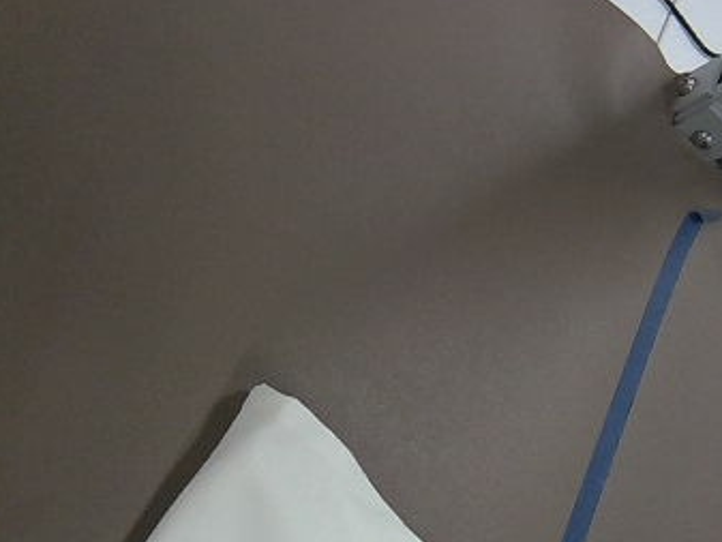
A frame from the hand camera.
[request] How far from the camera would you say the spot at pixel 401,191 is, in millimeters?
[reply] About 368 mm.
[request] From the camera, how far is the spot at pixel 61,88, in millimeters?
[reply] I'd estimate 314 mm.
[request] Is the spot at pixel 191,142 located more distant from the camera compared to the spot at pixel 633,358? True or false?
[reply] false
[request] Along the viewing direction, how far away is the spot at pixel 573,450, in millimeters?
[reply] Maybe 374 mm.
